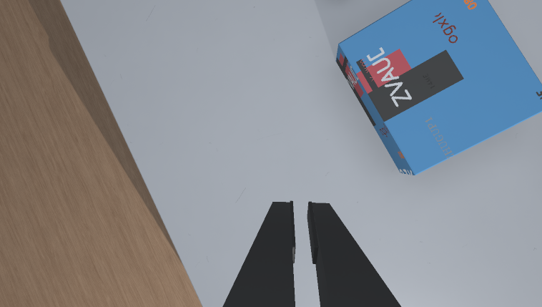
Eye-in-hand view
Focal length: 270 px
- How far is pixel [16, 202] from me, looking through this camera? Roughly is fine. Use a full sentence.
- The range from the camera to pixel [16, 202] is 1050 mm.
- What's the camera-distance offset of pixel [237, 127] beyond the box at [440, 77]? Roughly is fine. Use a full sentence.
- The distance from the camera to pixel [237, 127] exceeds that to the box at [440, 77] by 65 mm.
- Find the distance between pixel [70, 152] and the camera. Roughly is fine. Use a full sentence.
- In camera coordinates, pixel [70, 152] has a depth of 1013 mm.
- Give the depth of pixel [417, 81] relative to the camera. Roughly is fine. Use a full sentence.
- The distance between the lens and pixel [417, 81] is 195 mm.
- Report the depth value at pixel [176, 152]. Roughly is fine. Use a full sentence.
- Seen from the camera, pixel [176, 152] lies at a depth of 268 mm.
